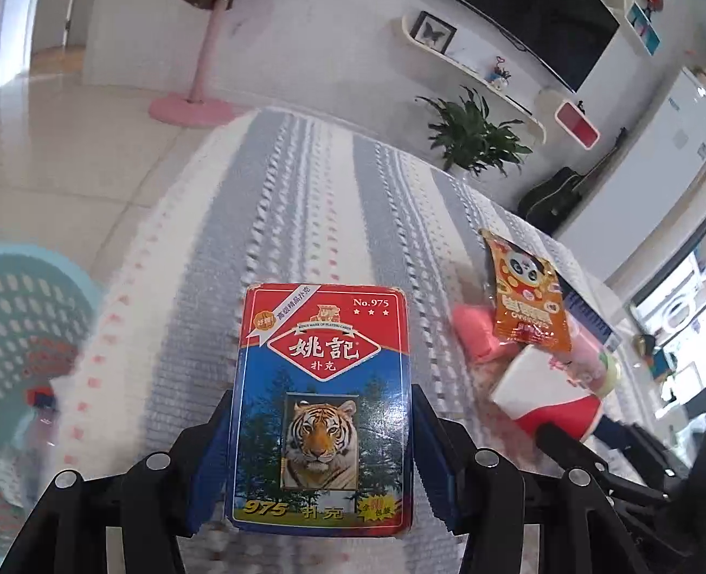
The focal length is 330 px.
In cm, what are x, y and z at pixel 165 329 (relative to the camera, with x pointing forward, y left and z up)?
(14.3, 9.1, -2.0)

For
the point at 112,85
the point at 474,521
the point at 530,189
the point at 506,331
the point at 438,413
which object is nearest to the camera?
the point at 474,521

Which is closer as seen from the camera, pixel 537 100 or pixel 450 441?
pixel 450 441

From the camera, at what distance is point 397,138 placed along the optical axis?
1609 millimetres

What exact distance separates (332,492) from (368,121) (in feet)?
5.587

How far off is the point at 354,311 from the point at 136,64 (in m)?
1.775

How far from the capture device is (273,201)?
0.246 m

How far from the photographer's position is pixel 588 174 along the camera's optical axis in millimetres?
1658

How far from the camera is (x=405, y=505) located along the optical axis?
0.087 metres

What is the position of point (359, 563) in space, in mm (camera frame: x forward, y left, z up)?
(109, -6, -120)

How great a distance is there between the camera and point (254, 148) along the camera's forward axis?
0.941 ft

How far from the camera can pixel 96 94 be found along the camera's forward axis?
101.8 cm

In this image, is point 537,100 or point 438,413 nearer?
point 438,413

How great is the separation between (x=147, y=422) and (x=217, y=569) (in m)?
0.068

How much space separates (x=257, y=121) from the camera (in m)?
0.337

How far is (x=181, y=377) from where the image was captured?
133mm

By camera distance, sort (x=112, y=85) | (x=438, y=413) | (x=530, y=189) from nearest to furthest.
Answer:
1. (x=438, y=413)
2. (x=112, y=85)
3. (x=530, y=189)

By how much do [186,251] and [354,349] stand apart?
0.412 ft

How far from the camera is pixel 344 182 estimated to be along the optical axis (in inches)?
12.40

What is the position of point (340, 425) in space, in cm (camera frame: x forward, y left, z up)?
(9.9, 0.4, -4.4)

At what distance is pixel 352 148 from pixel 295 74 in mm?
1265

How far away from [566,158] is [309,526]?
228.8 cm

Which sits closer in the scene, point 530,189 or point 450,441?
point 450,441
